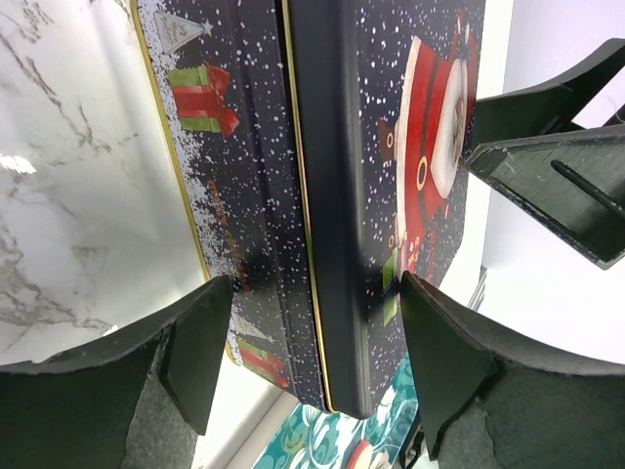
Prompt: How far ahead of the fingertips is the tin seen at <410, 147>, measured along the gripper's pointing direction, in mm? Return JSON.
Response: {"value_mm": 26}

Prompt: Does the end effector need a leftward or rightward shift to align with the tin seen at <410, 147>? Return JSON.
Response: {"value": "right"}

